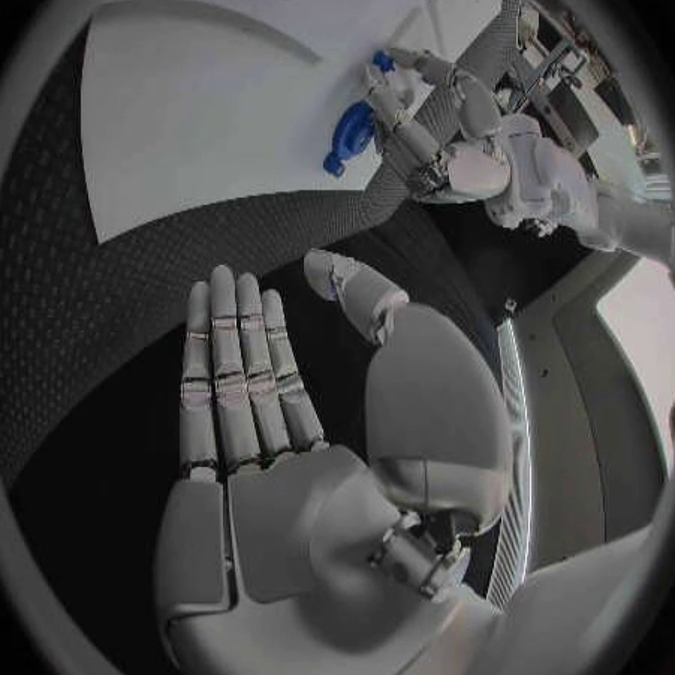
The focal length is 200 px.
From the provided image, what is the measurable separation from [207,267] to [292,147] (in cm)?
13.3

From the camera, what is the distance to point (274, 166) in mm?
156

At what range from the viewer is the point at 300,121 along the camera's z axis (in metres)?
0.133

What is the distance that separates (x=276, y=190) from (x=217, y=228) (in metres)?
0.068

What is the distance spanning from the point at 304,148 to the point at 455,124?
1.758 feet

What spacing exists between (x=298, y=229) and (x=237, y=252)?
4.28 inches

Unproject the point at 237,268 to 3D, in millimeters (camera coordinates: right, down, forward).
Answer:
(-129, -71, 235)

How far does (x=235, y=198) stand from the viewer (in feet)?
0.493

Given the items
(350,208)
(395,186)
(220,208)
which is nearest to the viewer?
(220,208)

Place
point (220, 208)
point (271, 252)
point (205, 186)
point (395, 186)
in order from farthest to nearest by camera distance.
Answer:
point (395, 186) > point (271, 252) > point (220, 208) > point (205, 186)

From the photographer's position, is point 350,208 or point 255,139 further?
point 350,208

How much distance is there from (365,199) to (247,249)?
0.292 metres

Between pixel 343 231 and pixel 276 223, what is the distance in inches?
9.48

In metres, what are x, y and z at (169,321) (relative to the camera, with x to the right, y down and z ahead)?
(-0.195, -0.014, 0.185)

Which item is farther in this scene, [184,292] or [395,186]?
[395,186]

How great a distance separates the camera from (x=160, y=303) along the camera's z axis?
6.20 inches

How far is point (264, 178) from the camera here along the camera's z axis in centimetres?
15.8

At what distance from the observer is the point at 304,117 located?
131 millimetres

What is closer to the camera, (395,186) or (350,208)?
(350,208)

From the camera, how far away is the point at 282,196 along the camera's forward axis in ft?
0.656

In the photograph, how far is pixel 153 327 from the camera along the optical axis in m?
0.166

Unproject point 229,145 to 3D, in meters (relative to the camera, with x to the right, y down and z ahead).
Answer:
(-0.077, -0.110, 0.106)

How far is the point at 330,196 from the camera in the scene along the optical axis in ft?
0.921
